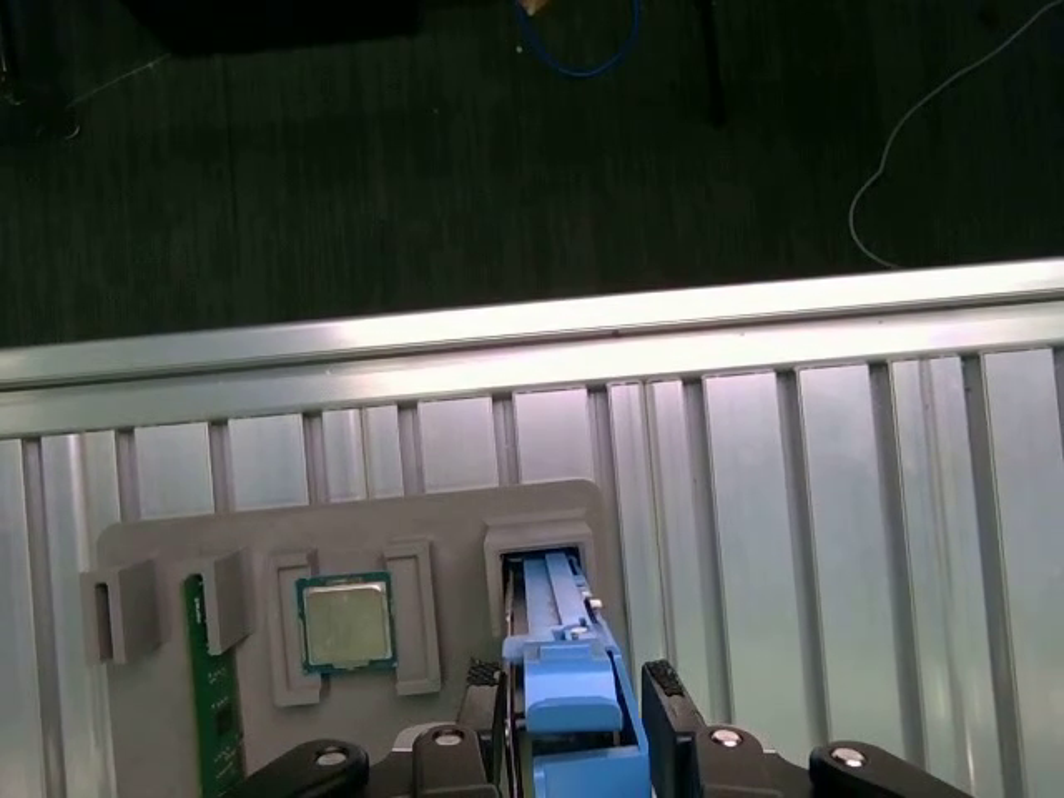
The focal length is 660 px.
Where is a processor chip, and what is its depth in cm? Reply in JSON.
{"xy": [346, 625], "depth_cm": 25.0}
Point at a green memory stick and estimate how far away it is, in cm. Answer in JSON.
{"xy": [208, 700], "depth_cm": 24.2}
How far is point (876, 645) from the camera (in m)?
0.271
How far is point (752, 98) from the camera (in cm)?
110.4
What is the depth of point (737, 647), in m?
0.271
